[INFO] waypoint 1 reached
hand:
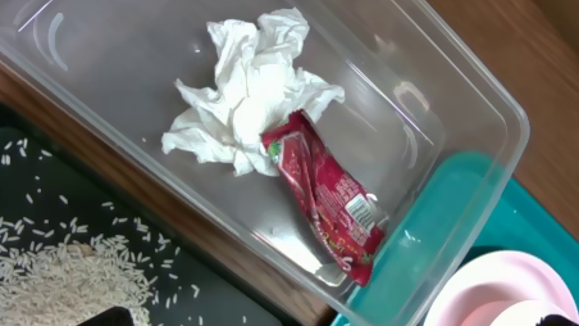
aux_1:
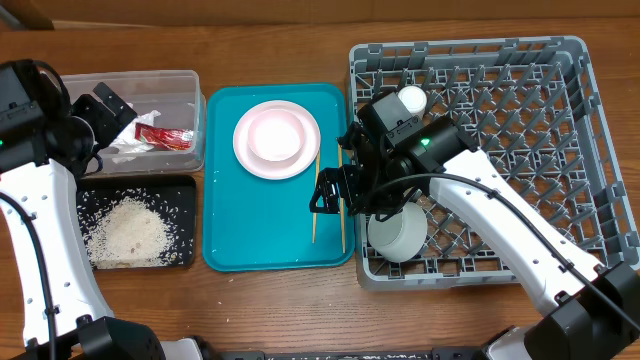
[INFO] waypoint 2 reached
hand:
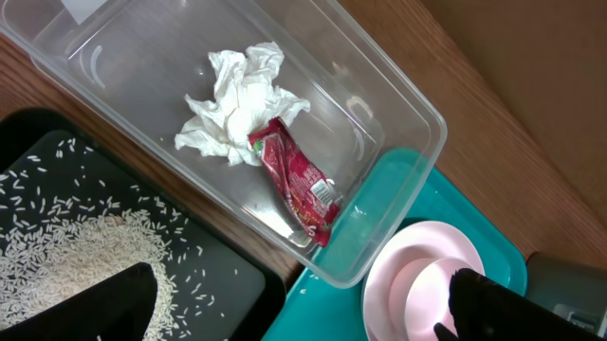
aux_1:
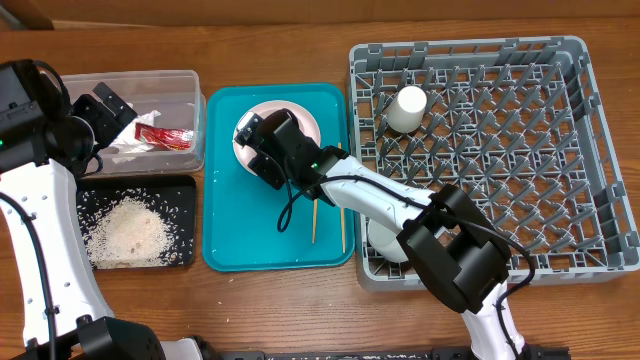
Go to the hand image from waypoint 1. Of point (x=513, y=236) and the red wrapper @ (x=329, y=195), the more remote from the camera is point (x=513, y=236).
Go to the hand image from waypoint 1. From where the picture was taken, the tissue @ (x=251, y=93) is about 280 mm away.
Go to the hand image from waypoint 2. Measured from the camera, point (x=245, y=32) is 332 mm away.
